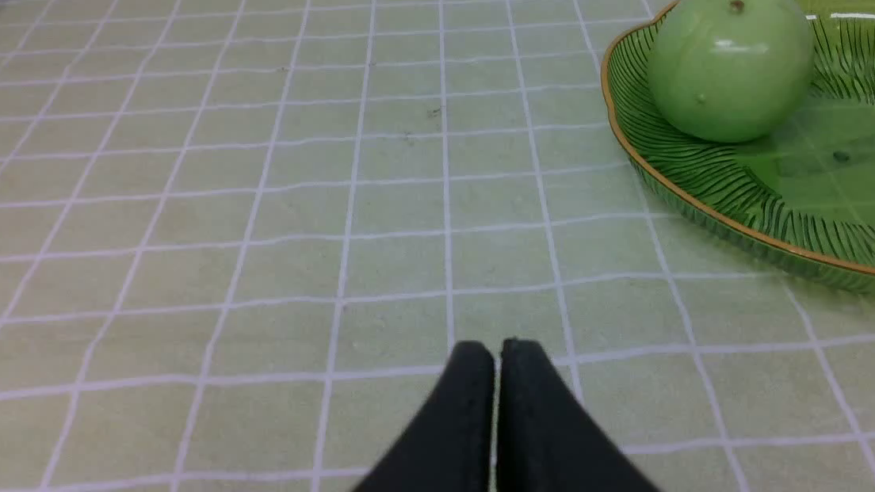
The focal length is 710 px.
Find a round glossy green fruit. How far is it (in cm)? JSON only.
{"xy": [727, 64], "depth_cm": 33.9}
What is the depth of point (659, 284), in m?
0.314
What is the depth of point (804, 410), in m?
0.266
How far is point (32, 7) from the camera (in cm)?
53.3
